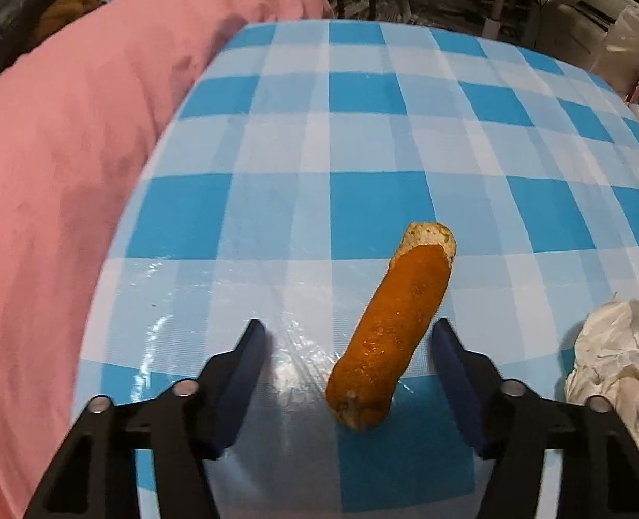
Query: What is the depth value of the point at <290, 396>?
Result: Approx. 4.8 inches.
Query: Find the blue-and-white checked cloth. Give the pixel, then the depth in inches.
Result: <380, 135>, 7.5 inches
